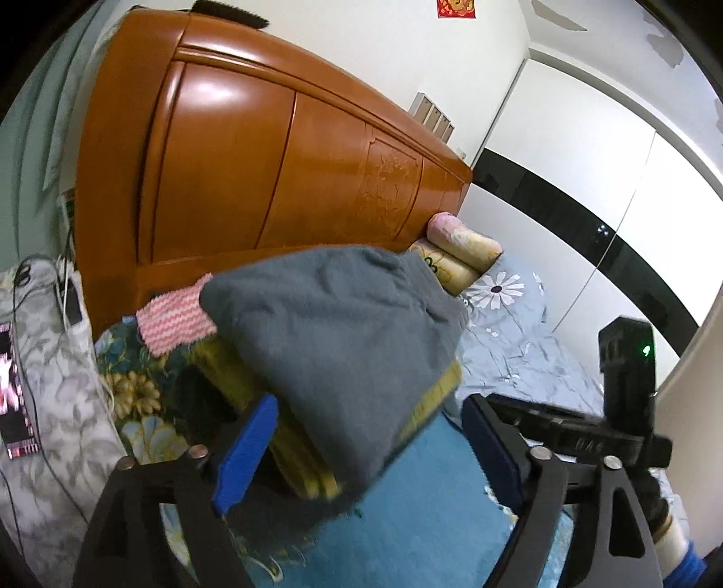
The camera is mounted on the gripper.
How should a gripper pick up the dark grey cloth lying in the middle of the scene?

Pinch a fold of the fabric firmly and lift it slowly so it doesn't slip or drag other things along.

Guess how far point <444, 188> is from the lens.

121.3 cm

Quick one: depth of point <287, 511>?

18.7 cm

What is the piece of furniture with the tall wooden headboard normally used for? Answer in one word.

Sleeping

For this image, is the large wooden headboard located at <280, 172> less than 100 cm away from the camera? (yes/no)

yes

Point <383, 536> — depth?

37.0 cm

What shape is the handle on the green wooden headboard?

The headboard is brown, with no handle visible.

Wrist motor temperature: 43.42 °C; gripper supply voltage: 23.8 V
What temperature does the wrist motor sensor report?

The wrist motor sensor reports 43.42 °C.

